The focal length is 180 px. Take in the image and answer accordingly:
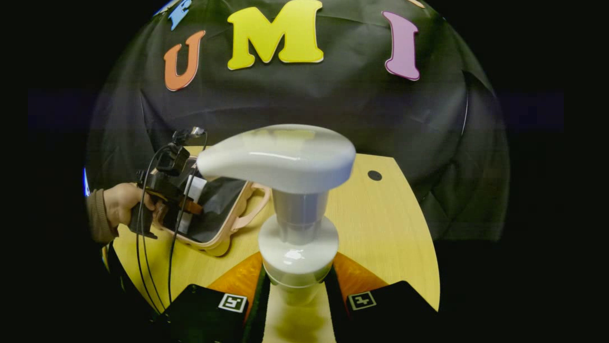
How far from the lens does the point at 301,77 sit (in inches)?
22.49

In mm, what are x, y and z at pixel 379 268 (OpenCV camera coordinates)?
(170, 233, 324)

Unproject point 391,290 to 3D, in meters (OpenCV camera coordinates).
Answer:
(0.045, 0.064, 0.065)

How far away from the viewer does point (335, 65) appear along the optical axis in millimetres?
529

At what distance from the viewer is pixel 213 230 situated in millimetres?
380

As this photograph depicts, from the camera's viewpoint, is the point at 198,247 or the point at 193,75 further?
the point at 193,75

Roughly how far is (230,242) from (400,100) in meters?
0.772

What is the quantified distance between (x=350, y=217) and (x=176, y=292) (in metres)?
0.502

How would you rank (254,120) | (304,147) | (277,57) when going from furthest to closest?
(254,120) → (277,57) → (304,147)

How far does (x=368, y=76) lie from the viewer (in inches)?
21.35

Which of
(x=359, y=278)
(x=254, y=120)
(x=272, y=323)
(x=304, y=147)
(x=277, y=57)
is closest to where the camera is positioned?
(x=304, y=147)

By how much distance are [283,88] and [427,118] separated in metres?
0.595

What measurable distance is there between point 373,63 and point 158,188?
0.726 meters

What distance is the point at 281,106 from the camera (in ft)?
2.139

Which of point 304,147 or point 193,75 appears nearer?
point 304,147

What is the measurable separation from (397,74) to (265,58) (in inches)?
18.45

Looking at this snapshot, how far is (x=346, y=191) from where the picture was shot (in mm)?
537

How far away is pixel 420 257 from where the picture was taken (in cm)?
33.4

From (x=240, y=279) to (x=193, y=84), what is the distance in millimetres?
852

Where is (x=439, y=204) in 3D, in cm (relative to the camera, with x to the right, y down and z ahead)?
(80.8, 19.4, 86.3)

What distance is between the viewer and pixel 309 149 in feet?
0.204

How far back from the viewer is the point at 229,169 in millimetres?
65
